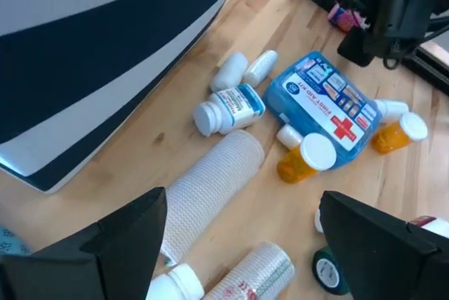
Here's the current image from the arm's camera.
What's the distance between the gripper's fingertips and the gauze roll at pixel (215,174)? Tell me briefly. -> I'd put it at 18.4 cm.
